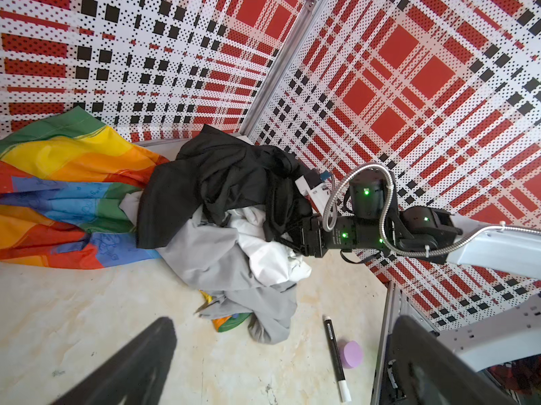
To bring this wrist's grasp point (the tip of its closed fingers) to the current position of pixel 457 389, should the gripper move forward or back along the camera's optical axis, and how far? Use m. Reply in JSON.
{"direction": "back", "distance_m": 0.036}

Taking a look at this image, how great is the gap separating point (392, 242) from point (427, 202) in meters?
0.405

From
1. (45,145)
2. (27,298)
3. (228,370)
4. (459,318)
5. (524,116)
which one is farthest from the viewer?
(459,318)

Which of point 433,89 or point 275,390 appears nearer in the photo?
point 275,390

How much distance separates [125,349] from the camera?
0.257 feet

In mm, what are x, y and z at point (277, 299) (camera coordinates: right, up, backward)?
(15, -164, -415)

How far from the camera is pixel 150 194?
1.276 ft

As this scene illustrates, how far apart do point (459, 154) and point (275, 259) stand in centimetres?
55.8

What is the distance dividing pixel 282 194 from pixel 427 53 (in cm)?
51.4

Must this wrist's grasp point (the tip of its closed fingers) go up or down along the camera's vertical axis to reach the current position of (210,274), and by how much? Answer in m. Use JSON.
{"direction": "down", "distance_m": 0.059}

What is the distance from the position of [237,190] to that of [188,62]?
0.330 meters

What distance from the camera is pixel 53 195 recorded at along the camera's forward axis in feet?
1.189

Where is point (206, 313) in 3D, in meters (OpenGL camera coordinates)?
(-0.105, -0.174, -0.389)

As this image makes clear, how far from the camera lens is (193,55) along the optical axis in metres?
0.516

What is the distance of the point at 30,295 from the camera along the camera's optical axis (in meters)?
0.306

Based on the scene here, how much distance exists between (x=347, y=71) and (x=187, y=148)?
1.636 feet

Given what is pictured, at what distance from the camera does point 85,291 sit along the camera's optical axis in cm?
33.6

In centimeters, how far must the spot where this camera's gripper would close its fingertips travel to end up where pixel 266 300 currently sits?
32.9

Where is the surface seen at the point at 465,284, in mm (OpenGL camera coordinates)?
(594, -233, -659)

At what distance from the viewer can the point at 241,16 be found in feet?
1.699

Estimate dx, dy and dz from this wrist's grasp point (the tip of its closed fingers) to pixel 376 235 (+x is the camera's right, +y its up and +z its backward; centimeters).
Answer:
(16.7, 0.1, -26.2)

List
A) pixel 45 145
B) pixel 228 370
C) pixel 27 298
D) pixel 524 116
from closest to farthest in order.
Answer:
pixel 27 298
pixel 228 370
pixel 45 145
pixel 524 116

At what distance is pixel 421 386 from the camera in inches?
2.99

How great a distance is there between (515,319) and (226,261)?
0.484 metres

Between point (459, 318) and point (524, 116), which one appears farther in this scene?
point (459, 318)

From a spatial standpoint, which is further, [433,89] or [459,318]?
[459,318]

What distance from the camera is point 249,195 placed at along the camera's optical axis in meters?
0.401
